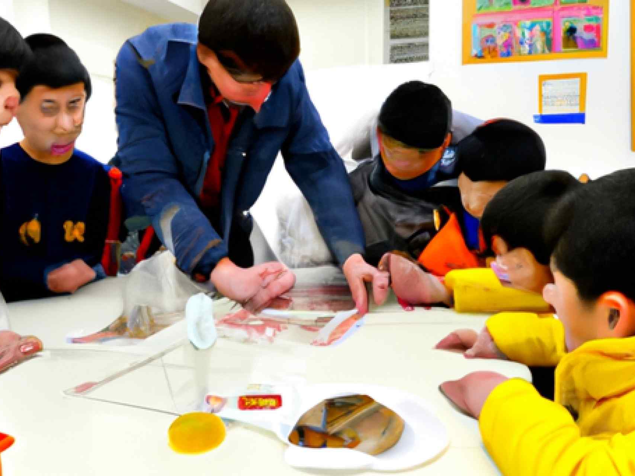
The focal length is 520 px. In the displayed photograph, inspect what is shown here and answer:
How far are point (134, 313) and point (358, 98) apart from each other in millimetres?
810

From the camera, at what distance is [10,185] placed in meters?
0.84

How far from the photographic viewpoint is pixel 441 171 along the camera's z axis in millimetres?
886

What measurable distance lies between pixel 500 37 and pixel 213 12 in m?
0.93

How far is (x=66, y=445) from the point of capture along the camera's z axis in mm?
442

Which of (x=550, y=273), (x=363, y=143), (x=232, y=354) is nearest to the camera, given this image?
(x=550, y=273)

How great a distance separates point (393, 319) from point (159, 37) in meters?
0.56

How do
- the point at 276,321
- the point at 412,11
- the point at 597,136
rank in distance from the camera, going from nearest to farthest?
1. the point at 276,321
2. the point at 597,136
3. the point at 412,11

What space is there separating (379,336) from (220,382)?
0.23m

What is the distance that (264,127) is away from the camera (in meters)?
0.87

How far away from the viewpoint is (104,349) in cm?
64

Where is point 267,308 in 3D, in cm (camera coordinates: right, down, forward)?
(-8, 11, 80)

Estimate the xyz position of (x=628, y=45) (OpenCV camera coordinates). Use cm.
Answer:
(75, -46, 126)

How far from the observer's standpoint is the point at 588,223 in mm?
354

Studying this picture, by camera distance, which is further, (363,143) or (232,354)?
(363,143)

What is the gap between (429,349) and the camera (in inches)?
25.1

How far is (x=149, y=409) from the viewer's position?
0.50 m

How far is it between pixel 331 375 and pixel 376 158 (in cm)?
52

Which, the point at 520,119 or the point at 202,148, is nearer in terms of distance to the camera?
the point at 202,148

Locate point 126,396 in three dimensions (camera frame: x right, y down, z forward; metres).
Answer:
(-0.19, 0.16, 0.52)

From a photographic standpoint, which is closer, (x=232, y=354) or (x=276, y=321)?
(x=232, y=354)

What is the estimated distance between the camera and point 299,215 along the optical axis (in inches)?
40.3

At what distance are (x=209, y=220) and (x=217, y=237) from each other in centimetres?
11
